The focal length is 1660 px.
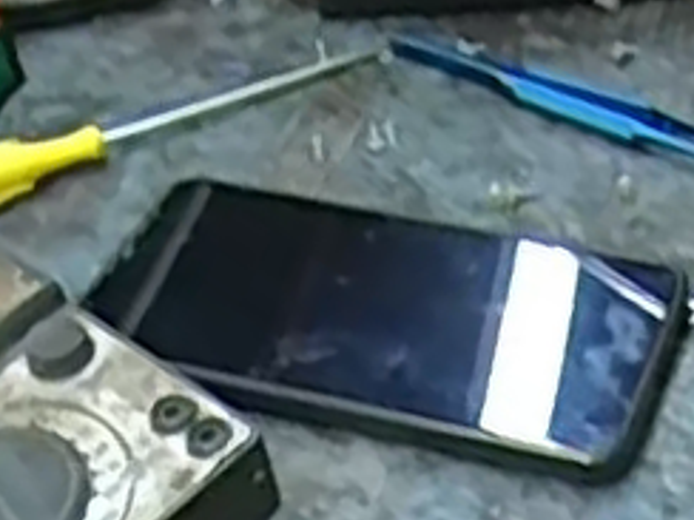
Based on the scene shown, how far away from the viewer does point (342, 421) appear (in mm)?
436

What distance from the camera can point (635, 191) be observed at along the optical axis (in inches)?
19.55

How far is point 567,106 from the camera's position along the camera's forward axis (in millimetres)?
527

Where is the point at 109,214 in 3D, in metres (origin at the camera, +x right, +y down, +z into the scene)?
(-0.073, -0.014, 0.529)

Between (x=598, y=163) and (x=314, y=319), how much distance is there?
0.108 meters

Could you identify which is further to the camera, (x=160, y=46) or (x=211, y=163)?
(x=160, y=46)

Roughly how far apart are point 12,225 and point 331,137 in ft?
0.337

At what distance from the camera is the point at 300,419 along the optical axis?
17.37 inches

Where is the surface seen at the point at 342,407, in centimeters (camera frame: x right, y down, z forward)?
(-0.1, 3.8, 43.5)

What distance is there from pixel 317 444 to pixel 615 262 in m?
0.099

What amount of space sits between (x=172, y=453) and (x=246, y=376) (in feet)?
0.196

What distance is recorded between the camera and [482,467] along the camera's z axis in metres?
0.423

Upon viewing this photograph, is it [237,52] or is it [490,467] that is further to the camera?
[237,52]

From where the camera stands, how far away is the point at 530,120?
0.530 metres

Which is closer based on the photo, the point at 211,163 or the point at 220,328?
the point at 220,328

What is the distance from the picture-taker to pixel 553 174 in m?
0.509

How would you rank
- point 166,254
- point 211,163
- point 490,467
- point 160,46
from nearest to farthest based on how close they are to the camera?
point 490,467
point 166,254
point 211,163
point 160,46

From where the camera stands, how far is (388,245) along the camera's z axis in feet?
1.591

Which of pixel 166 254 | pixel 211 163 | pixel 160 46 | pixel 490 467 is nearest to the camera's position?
pixel 490 467

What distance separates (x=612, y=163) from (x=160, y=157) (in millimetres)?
147

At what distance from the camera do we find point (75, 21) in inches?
24.08

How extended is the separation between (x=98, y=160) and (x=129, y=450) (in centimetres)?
17.4

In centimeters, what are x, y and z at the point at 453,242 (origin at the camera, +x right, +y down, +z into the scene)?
(3.1, -0.5, 48.1)
